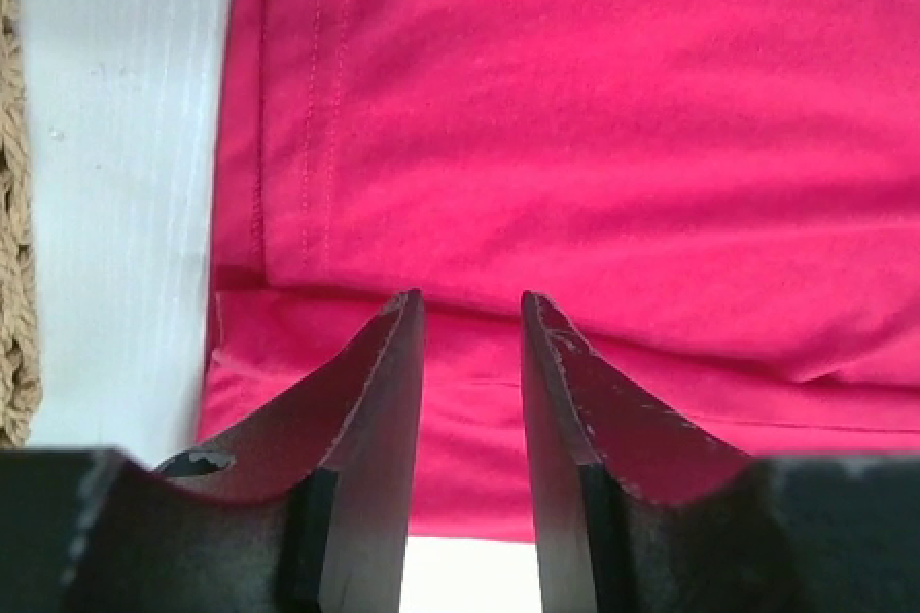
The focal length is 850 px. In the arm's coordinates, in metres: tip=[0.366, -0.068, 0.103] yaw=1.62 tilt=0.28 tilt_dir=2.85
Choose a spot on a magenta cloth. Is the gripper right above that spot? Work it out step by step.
Magenta cloth: pixel (805, 153)
Going straight down, the gripper lands at: (442, 76)
Gap right in the image ≈ 0.104 m
Gap up in the image ≈ -0.027 m
Image right, in the arm's axes = (cos(yaw), sin(yaw)) = (cos(1.62), sin(1.62)) = (-0.049, 0.999)
Image up, in the arm's axes = (-sin(yaw), cos(yaw)) = (-0.999, -0.049)
Move = gap right × image right + gap up × image up = 0.104 × (-0.049, 0.999) + (-0.027) × (-0.999, -0.049) = (0.022, 0.105) m
Target = tip + move = (0.366, -0.068) + (0.022, 0.105) = (0.388, 0.037) m
Distance to move = √(0.022² + 0.105²) = 0.107 m
Lined up (within 0.02 m)? 0.107 ≥ 0.02, so no
